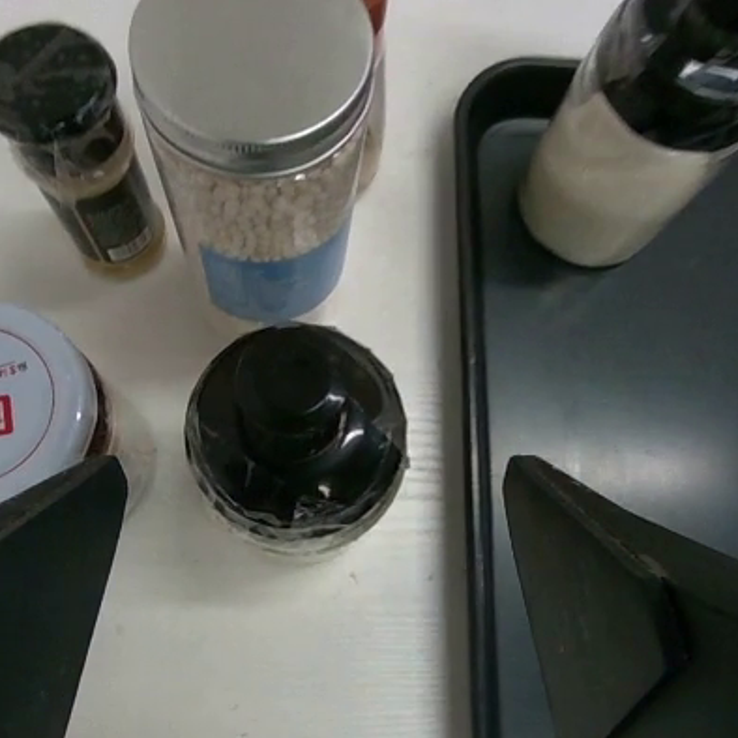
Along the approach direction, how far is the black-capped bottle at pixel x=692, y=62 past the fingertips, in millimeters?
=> 135 mm
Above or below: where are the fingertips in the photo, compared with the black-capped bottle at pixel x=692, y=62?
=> below
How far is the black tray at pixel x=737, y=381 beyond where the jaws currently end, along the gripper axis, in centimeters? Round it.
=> 12 cm
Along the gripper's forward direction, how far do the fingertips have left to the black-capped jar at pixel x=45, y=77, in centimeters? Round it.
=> 12 cm
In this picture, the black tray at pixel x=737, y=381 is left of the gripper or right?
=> right
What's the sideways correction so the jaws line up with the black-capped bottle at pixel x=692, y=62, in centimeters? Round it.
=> 11 cm right
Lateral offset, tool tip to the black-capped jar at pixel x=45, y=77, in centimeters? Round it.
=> 8 cm left
